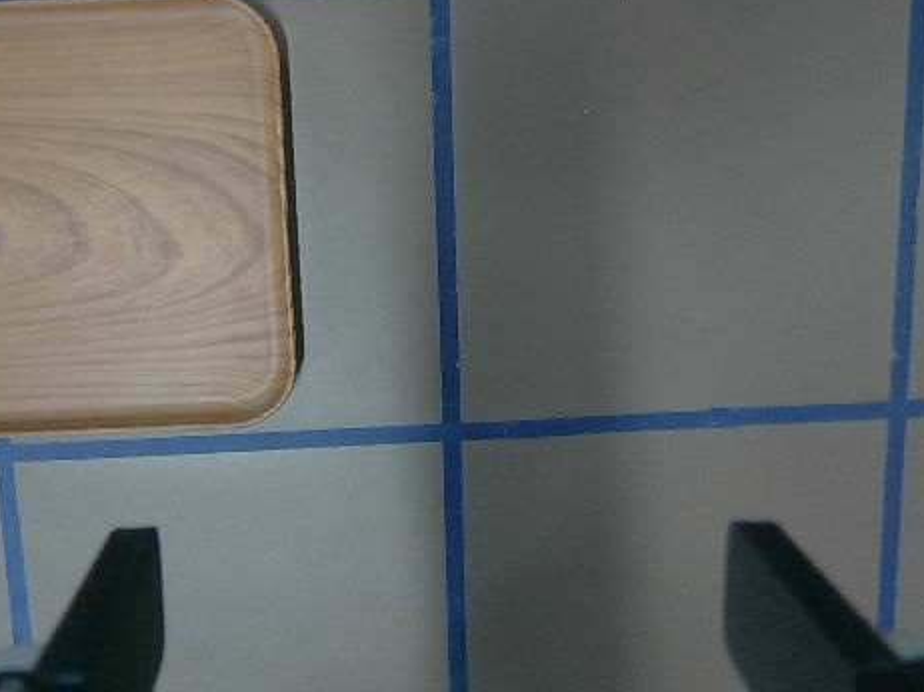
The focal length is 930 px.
In this image, the tray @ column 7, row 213 sits on the gripper's left.
Counting only the direction the gripper points, the tray is ahead of the jaw tips by 32 cm.
Looking through the wrist camera, the vertical separation between the gripper's forward line and the tray is 2 cm up.
